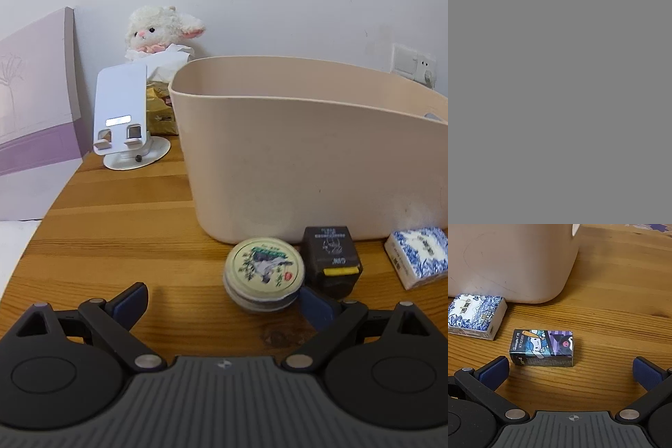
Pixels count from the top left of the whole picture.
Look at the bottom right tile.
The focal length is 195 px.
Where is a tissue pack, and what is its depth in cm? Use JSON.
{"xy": [472, 315], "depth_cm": 17.4}
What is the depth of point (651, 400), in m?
0.065
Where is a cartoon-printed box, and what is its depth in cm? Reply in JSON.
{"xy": [541, 347], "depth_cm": 15.1}
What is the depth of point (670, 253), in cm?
30.9
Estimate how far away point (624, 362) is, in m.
0.162
